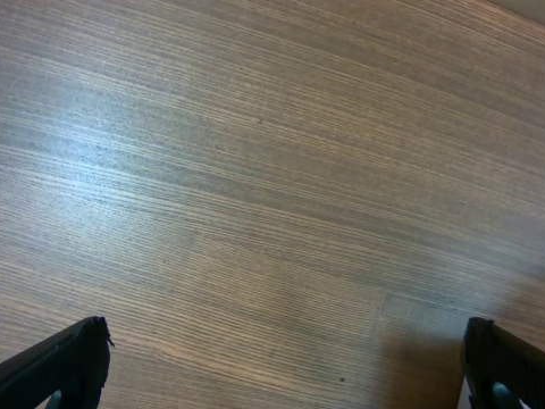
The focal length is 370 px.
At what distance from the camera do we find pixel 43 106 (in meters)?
0.29

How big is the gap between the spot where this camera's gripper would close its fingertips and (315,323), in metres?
0.21

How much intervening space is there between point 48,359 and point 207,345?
0.23 metres

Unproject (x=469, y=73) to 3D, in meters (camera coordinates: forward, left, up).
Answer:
(0.325, -0.179, 0.119)

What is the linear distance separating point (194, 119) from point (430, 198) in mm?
210

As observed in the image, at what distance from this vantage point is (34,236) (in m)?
0.28

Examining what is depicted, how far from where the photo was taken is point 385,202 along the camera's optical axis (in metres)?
0.31

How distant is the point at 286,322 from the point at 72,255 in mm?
173

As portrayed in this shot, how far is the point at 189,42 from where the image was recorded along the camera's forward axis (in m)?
0.30

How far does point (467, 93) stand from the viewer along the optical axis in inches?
12.75

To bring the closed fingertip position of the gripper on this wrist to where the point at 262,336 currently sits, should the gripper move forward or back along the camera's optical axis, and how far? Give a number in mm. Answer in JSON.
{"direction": "forward", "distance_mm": 198}

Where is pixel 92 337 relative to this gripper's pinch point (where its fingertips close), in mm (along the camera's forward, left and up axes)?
(-6, 46, 2)

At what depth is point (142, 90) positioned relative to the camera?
0.976ft

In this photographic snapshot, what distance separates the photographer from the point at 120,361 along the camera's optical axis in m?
0.28

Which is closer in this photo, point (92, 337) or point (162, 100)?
point (92, 337)

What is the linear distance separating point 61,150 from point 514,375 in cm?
31.2

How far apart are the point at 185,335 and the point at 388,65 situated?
28.2 cm

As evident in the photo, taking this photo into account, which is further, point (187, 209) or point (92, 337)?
point (187, 209)

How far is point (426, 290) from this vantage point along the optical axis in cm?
30.8

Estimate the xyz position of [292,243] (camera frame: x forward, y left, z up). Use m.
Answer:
(0.301, -0.016, -0.032)

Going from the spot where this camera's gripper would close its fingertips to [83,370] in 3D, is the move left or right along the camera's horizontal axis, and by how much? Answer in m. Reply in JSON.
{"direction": "left", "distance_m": 0.047}

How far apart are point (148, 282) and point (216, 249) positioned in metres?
0.06

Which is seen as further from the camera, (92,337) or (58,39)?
(58,39)

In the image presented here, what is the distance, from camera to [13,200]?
28.3 centimetres

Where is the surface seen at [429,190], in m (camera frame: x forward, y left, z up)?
(0.315, -0.137, 0.012)
